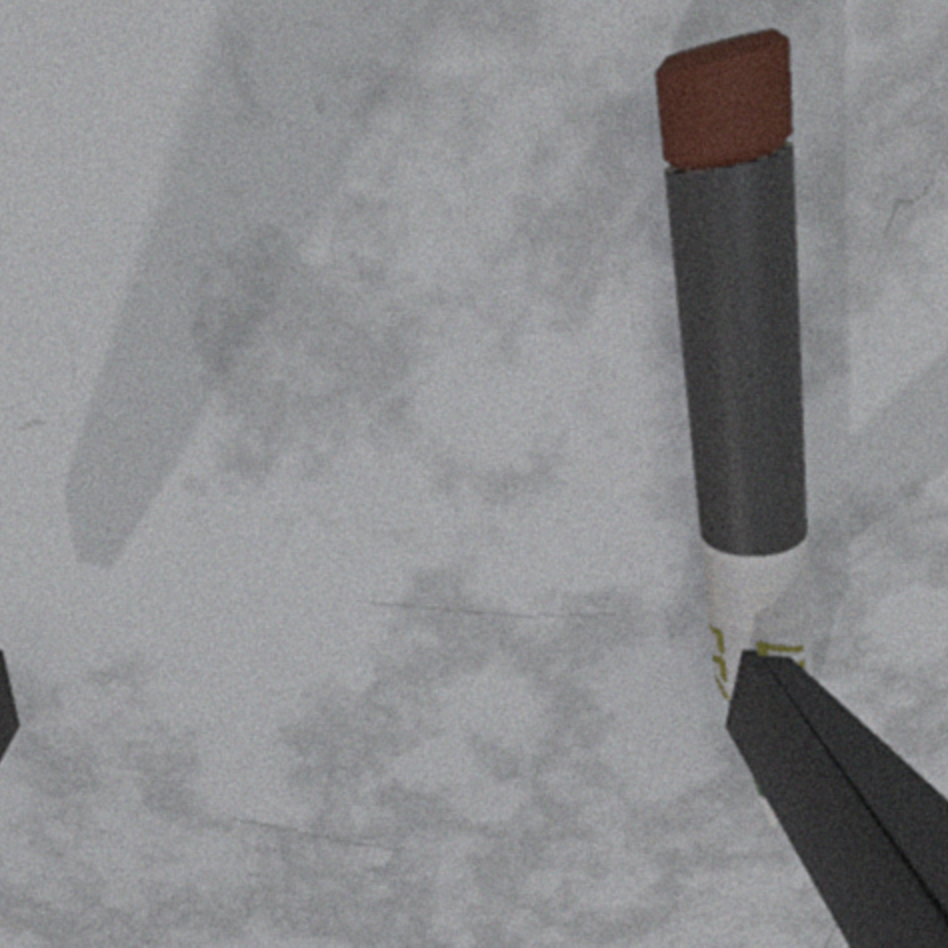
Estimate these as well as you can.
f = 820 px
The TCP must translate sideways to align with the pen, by three centimetres right.
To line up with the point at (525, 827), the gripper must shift right.
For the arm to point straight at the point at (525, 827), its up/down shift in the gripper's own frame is three centimetres down.
